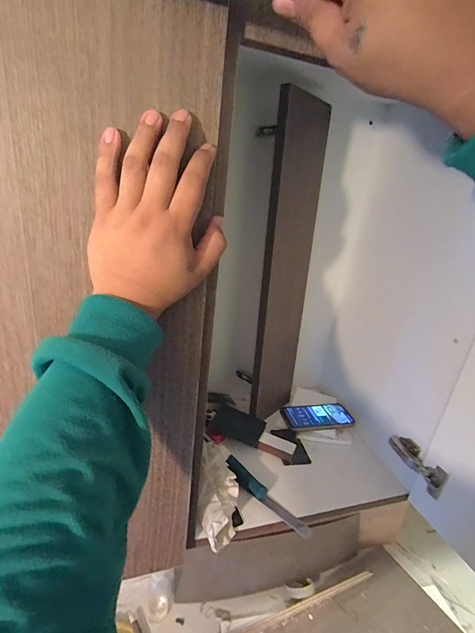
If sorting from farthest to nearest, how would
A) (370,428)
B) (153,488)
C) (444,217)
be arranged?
(370,428)
(444,217)
(153,488)

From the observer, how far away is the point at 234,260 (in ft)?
2.531

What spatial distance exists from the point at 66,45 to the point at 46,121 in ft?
0.178

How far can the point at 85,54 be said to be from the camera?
246 mm

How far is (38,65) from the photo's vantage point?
241 mm

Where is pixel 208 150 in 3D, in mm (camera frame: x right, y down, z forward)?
(-25, -141, 280)

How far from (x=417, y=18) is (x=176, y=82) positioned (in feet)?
0.582

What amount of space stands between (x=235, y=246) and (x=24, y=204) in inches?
20.45

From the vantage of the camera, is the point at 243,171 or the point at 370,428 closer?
the point at 243,171

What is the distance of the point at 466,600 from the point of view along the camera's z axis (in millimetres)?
1048

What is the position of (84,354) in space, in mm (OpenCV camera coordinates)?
(-105, 26, 228)

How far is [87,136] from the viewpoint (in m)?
0.265

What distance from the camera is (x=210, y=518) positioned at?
51.3 centimetres

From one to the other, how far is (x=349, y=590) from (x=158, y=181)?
1.263 m

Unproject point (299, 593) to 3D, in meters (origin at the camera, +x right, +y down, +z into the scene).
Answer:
(0.186, 0.833, 0.996)

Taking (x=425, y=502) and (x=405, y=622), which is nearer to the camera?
(x=425, y=502)

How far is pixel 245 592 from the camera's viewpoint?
99.8cm

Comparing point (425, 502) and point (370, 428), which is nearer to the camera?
point (425, 502)

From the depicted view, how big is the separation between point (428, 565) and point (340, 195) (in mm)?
1266

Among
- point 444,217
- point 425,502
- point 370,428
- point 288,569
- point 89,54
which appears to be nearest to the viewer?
point 89,54

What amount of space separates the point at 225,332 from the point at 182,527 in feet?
1.481

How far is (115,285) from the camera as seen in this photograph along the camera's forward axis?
274mm

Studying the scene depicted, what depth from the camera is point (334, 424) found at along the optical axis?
0.760 m
